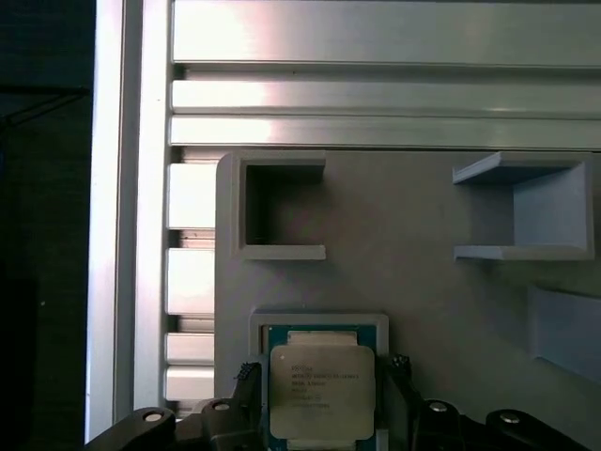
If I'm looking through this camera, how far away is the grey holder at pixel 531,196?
Approximately 15.4 cm.
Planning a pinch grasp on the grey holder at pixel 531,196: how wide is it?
Looks like 4.6 cm.
